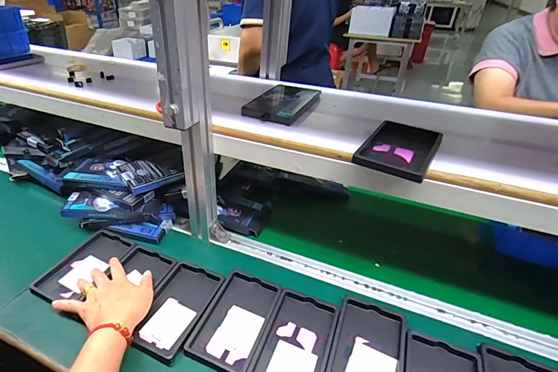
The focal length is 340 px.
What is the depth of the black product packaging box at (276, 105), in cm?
67.0
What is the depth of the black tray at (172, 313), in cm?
53.5
